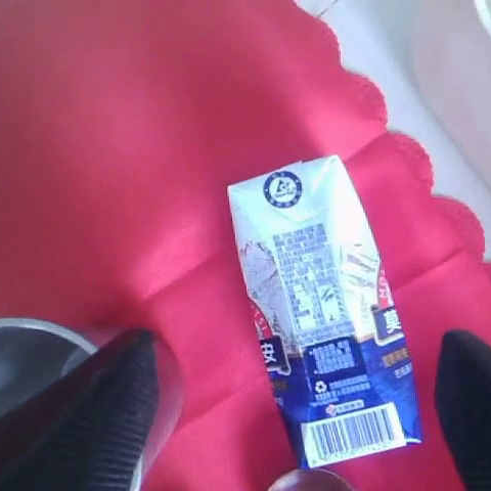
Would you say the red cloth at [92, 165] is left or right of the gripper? In the photo, the red cloth at [92, 165] is found to the left of the gripper.
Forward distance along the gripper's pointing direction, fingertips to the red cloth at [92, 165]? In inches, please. The forward distance from the fingertips along the gripper's axis to the red cloth at [92, 165] is 4.8 in.
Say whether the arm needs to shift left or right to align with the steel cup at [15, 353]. The side of the gripper that the steel cup at [15, 353] is on is the left.
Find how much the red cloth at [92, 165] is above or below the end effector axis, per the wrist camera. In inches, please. Looking through the wrist camera, the vertical separation between the gripper's forward line and the red cloth at [92, 165] is 0.8 in up.
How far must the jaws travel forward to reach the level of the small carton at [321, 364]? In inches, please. Projected onto the approach axis, the distance from the fingertips to the small carton at [321, 364] comes to 1.6 in.
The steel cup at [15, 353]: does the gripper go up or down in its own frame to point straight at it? To aim directly at the steel cup at [15, 353], the end effector must shift, in its own frame, down.
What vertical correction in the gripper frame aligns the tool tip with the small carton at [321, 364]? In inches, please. For the arm to point straight at the small carton at [321, 364], its up/down shift in gripper coordinates is 1.1 in down.
